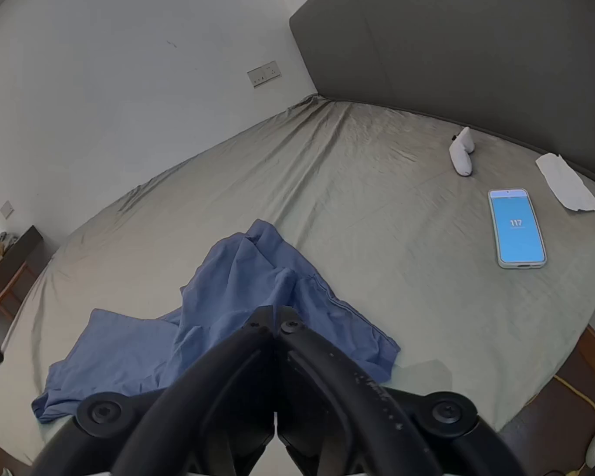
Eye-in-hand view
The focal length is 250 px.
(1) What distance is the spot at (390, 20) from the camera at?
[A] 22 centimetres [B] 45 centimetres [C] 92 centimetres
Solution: B
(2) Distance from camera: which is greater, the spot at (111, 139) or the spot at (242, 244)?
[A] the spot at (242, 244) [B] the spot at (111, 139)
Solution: B
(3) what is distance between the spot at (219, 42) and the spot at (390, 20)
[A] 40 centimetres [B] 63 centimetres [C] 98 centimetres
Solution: C
